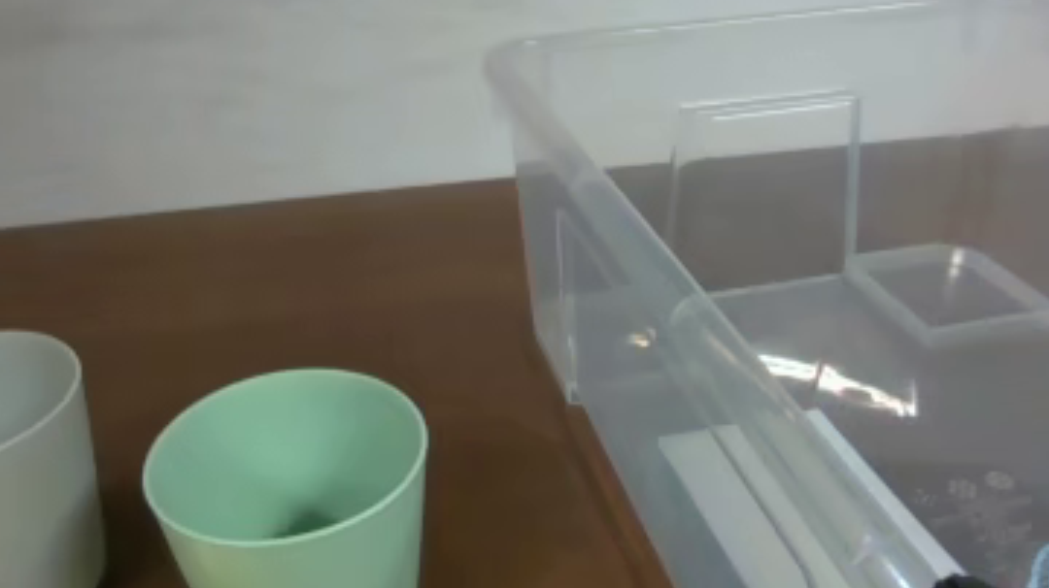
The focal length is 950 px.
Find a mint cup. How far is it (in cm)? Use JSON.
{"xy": [287, 461], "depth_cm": 30.7}
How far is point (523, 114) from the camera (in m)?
0.36
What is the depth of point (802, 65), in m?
0.45
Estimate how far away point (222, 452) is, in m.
0.29
